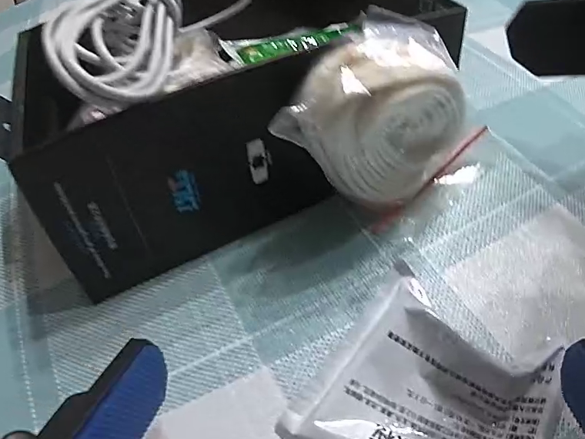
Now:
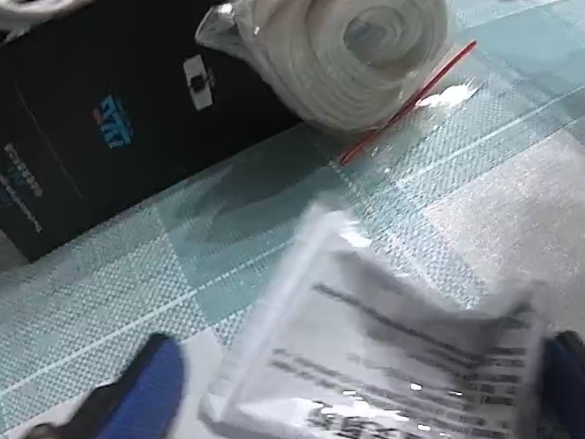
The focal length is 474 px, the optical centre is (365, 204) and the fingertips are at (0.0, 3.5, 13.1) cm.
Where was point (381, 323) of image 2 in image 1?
[435, 368]
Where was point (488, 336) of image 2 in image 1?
[517, 386]
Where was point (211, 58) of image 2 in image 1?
[271, 141]
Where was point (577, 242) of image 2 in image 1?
[567, 299]
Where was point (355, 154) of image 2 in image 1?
[384, 224]
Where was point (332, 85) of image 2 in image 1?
[371, 170]
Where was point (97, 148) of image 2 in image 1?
[168, 211]
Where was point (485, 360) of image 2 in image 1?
[513, 405]
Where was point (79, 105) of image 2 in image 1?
[157, 175]
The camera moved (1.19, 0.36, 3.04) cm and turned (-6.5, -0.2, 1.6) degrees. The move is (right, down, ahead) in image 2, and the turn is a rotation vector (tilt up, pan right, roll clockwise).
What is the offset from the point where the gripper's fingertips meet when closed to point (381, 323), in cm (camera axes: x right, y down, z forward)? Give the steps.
Match in image 1: (435, 368)
Lens distortion: too large to triangulate
Depth ~ 11.4 cm
Right of the camera = (x - centre x) * depth / focal length = (381 - 365) * 11.4 / 474 = 0.4 cm
Down from the camera = (y - centre y) * depth / focal length = (323 - 204) * 11.4 / 474 = 2.9 cm
From the fingertips = (right, down, depth) - fingertips = (0.4, 2.9, 11.4) - (0.0, 3.5, 13.1) = (0.4, -0.6, -1.7) cm
Is that point where the fingertips would close? yes
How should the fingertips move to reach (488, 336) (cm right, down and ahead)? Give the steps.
Match in image 1: (517, 386)
Lens distortion: too large to triangulate
Depth ~ 11.4 cm
Right of the camera ~ 3.1 cm
Down from the camera ~ 3.3 cm
From the fingertips = (right, down, depth) - fingertips = (3.1, 3.3, 11.4) - (0.0, 3.5, 13.1) = (3.1, -0.2, -1.7) cm
Is that point where the fingertips would close? maybe
